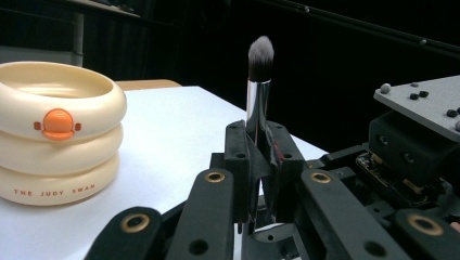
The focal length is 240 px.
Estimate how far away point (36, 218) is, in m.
0.186
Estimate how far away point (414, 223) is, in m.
0.054
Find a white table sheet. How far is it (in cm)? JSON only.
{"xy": [175, 134], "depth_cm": 37.4}
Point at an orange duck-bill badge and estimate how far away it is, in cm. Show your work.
Location: (58, 132)
Opposite edges: (58, 108), (58, 140)
Size in pixels = 140 - 108 = 32 px
Real size: about 2.2 cm
Distance = focal length * real size / size in pixels = 240 * 2.2 / 32 = 16.5 cm
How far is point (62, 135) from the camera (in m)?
0.163
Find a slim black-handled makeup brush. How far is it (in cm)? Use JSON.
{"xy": [258, 81], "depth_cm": 8.8}
